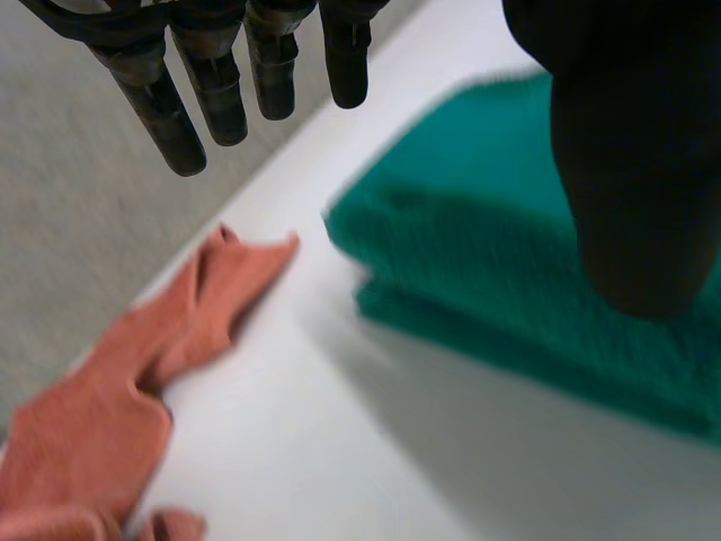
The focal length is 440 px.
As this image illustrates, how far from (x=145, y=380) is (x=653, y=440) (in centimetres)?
34.5

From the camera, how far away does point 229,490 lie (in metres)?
0.245

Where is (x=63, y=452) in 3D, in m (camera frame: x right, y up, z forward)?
(-0.259, -0.155, 0.381)

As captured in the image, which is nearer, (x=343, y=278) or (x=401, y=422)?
(x=401, y=422)

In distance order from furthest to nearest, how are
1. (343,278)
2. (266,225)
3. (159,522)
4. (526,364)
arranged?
(266,225), (343,278), (159,522), (526,364)

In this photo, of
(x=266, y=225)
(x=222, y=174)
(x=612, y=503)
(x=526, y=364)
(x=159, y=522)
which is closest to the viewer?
(x=612, y=503)

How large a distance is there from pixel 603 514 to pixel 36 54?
2.193 ft

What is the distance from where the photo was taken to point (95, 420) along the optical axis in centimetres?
39.0

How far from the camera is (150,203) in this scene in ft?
1.988

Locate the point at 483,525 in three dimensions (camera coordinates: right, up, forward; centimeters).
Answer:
(4.4, -9.0, 15.6)

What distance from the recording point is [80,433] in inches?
15.25

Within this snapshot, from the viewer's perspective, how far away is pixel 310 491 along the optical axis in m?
0.211

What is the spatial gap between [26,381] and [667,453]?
73.0cm

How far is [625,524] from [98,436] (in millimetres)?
388

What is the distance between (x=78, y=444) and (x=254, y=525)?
249 millimetres

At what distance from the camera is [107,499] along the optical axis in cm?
28.3

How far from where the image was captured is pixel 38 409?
1.360ft

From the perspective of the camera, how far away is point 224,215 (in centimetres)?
62.3

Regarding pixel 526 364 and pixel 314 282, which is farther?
pixel 314 282

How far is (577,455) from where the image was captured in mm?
153

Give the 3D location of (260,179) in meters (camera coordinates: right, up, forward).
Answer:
(-0.142, 0.133, 0.622)

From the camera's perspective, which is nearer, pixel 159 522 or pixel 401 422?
pixel 401 422

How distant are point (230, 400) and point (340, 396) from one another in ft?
0.331
